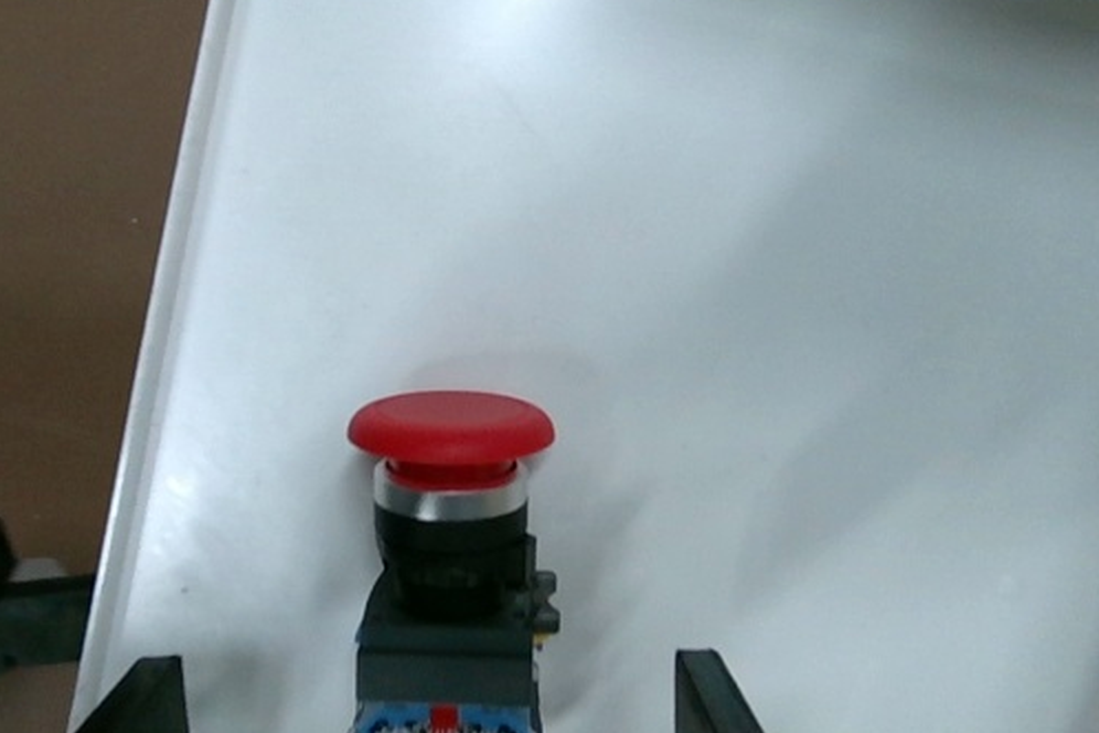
* **the red button at (444, 442) actual length:** 5 centimeters
* **the red button at (444, 442) camera distance:** 20 centimeters
